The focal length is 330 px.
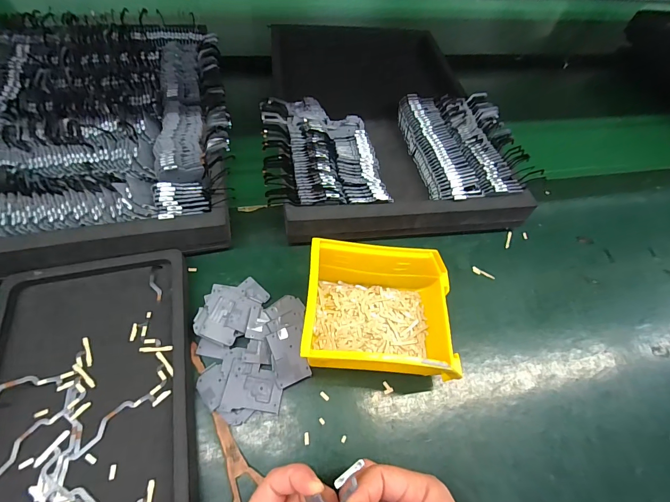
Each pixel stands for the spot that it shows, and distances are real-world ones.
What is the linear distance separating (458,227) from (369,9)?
3.391 feet

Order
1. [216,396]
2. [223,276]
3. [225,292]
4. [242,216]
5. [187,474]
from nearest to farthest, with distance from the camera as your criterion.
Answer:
[187,474] < [216,396] < [225,292] < [223,276] < [242,216]

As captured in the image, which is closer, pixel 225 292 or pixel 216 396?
pixel 216 396

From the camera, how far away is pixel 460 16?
41.49 inches

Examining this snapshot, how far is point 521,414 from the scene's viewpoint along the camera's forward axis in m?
0.303

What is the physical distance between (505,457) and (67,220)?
17.64 inches

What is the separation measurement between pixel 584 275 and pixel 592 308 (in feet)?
0.143

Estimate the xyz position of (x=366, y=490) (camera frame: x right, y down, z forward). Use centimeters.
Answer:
(2.0, 14.9, 20.3)

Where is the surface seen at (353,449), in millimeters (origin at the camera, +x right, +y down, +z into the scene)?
(15, 167, 275)

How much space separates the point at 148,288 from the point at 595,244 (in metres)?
0.516

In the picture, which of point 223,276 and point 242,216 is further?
point 242,216

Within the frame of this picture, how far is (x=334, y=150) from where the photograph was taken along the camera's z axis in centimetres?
39.0

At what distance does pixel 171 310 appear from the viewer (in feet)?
0.975

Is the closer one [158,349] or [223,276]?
[158,349]

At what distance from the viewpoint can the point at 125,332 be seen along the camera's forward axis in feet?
0.948

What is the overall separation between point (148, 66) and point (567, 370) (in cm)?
62.6

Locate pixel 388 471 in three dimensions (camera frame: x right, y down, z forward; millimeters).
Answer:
(35, 146, 215)

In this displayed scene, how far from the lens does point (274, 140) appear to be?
38.2 cm

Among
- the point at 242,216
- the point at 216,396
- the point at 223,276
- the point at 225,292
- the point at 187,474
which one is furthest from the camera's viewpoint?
the point at 242,216

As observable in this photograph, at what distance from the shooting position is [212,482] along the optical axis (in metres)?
0.254

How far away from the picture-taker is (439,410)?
299 mm

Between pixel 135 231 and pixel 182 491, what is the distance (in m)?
0.215

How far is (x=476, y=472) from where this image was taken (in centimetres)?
27.5
